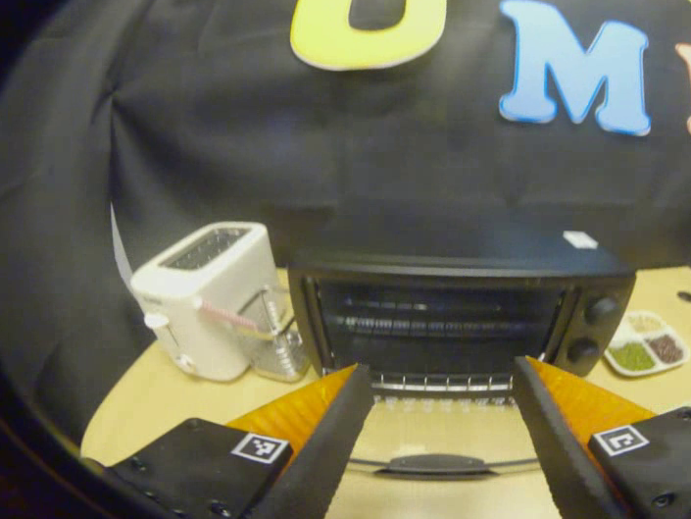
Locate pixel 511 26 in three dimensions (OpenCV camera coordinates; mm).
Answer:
(268, -489, 363)

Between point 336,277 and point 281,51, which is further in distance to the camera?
point 281,51

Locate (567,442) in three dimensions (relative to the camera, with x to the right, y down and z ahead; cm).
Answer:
(6.0, 6.7, 6.2)

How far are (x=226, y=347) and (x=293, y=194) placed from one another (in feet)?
1.17

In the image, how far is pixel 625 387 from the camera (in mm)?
253

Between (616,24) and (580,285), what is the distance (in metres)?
0.66

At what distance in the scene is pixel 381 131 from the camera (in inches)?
20.36

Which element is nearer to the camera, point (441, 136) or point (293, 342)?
point (293, 342)

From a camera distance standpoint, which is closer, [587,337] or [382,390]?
[587,337]

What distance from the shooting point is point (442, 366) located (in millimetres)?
364

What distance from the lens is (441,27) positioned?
395 millimetres

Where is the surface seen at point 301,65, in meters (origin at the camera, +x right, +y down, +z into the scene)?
(-0.112, -0.402, 0.485)

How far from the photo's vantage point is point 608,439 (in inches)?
2.04

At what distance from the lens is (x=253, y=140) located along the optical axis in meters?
0.57

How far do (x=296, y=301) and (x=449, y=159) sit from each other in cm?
39.4

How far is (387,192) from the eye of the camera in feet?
1.86

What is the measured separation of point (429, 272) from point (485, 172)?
0.36 meters

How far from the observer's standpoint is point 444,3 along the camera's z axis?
370 mm

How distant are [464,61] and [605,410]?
23.34 inches

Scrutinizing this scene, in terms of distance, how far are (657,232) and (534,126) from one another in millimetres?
430

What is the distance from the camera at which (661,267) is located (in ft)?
1.57
